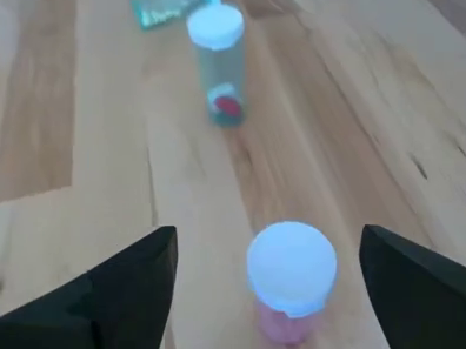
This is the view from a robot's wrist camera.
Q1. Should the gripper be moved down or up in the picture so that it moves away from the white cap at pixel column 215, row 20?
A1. down

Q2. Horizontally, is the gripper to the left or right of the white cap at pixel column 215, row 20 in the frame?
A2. right

